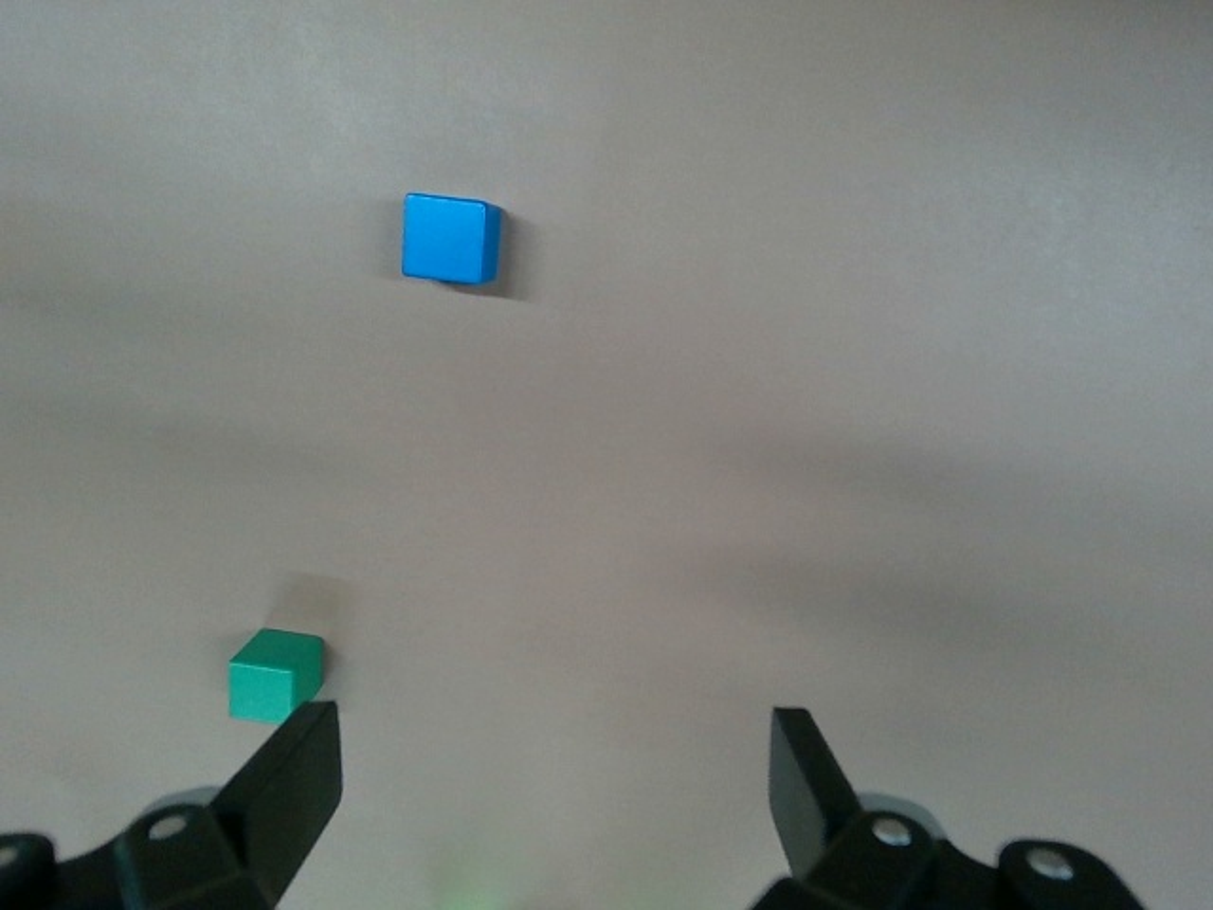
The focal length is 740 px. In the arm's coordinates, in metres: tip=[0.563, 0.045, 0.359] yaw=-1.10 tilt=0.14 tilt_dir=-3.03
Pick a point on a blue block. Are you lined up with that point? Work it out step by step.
Blue block: pixel (452, 236)
Spot straight below the gripper: (616, 415)
Error right in the picture ≈ -0.096 m
Error up in the picture ≈ 0.121 m
Picture right, in the arm's axes = (cos(yaw), sin(yaw)) = (cos(-1.10), sin(-1.10)) = (0.454, -0.891)
Picture up, in the arm's axes = (-sin(yaw), cos(yaw)) = (0.891, 0.454)
Move = error right * picture right + error up * picture up = -0.096 * (0.454, -0.891) + 0.121 * (0.891, 0.454) = (0.064, 0.140) m
Goal = tip + move = (0.563, 0.045) + (0.064, 0.140) = (0.627, 0.185) m
Length of the move = sqrt(0.064^2 + 0.140^2) = 0.154 m
Lined up (within 0.02 m)? 0.154 >= 0.02, so no
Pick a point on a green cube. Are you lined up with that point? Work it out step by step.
Green cube: pixel (275, 673)
Spot straight below the gripper: (616, 415)
Error right in the picture ≈ -0.248 m
Error up in the picture ≈ -0.183 m
Picture right, in the arm's axes = (cos(yaw), sin(yaw)) = (cos(-1.10), sin(-1.10)) = (0.454, -0.891)
Picture up, in the arm's axes = (-sin(yaw), cos(yaw)) = (0.891, 0.454)
Move = error right * picture right + error up * picture up = -0.248 * (0.454, -0.891) + (-0.183) * (0.891, 0.454) = (-0.276, 0.138) m
Goal = tip + move = (0.563, 0.045) + (-0.276, 0.138) = (0.287, 0.183) m
Length of the move = sqrt((-0.276)^2 + 0.138^2) = 0.309 m
Lined up (within 0.02 m)? 0.309 >= 0.02, so no
